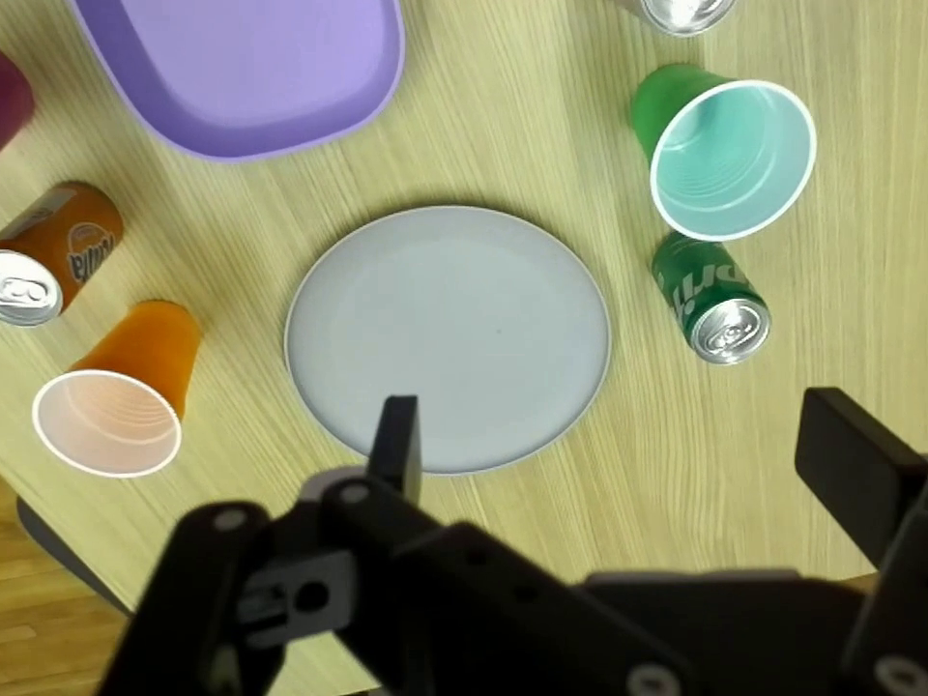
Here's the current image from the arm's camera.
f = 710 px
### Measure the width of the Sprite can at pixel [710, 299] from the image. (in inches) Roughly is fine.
2 in

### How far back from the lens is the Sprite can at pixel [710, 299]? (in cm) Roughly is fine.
46 cm

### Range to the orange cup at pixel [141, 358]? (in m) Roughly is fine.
0.47 m

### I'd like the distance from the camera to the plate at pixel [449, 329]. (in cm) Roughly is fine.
58 cm

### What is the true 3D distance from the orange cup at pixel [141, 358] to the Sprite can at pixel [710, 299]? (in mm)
380 mm

